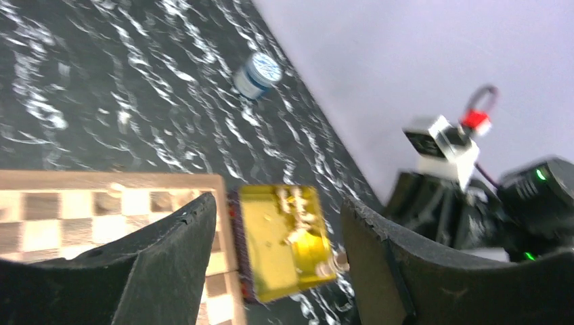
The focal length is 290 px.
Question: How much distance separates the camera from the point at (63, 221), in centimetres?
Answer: 30.9

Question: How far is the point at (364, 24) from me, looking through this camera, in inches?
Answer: 25.1

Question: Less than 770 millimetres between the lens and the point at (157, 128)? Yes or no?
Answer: Yes.

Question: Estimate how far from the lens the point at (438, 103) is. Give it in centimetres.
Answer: 62.1

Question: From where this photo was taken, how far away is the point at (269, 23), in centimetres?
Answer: 75.3

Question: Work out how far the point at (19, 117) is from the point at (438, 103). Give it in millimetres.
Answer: 707

